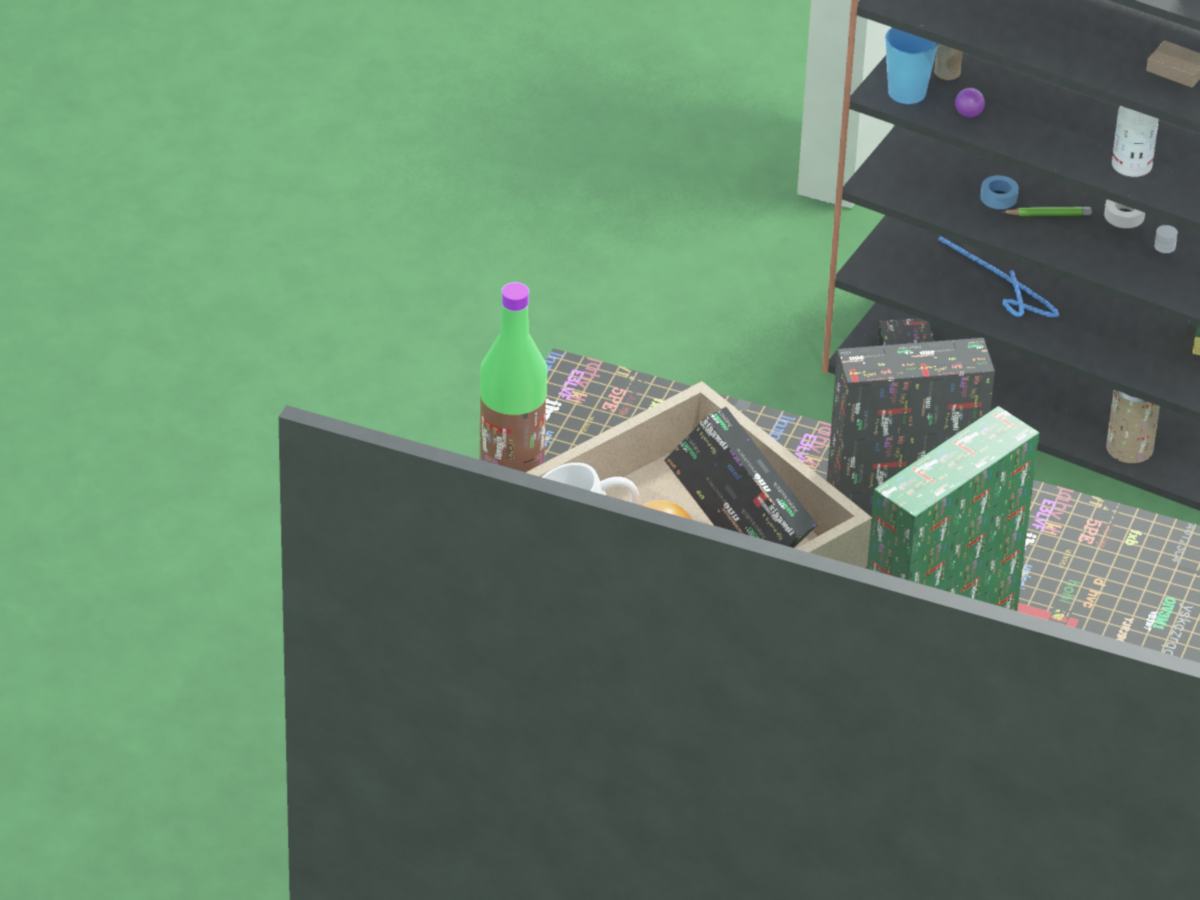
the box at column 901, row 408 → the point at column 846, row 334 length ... 4.8 ft
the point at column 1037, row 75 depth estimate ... 20.1 ft
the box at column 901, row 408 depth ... 17.2 ft
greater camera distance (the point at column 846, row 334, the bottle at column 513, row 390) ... The point at column 846, row 334
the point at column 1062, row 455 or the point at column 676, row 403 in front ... The point at column 676, row 403
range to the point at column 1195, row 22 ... 19.5 ft
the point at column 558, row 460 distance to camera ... 17.4 ft
